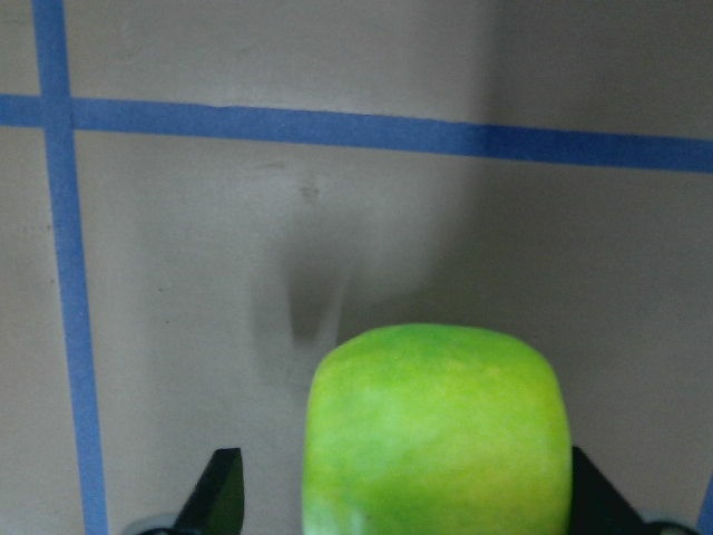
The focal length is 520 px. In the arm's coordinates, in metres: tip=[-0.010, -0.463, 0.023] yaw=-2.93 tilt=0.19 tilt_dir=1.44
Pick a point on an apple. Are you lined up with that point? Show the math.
Apple: pixel (437, 429)
Spot straight below the gripper: (398, 404)
Gap right in the image: about 0.008 m
Gap up in the image: about 0.030 m, ignoring height (the point only appears below the landing spot because of the viewpoint)
Image right, in the arm's axes = (cos(yaw), sin(yaw)) = (cos(-2.93), sin(-2.93)) = (-0.978, -0.210)
Image up, in the arm's axes = (-sin(yaw), cos(yaw)) = (0.210, -0.978)
Move = gap right * image right + gap up * image up = 0.008 * (-0.978, -0.210) + 0.030 * (0.210, -0.978) = (-0.002, -0.031) m
Goal = tip + move = (-0.010, -0.463) + (-0.002, -0.031) = (-0.012, -0.494) m
Length of the move = sqrt((-0.002)^2 + (-0.031)^2) = 0.031 m
Lined up (within 0.02 m)? 0.031 >= 0.02, so no
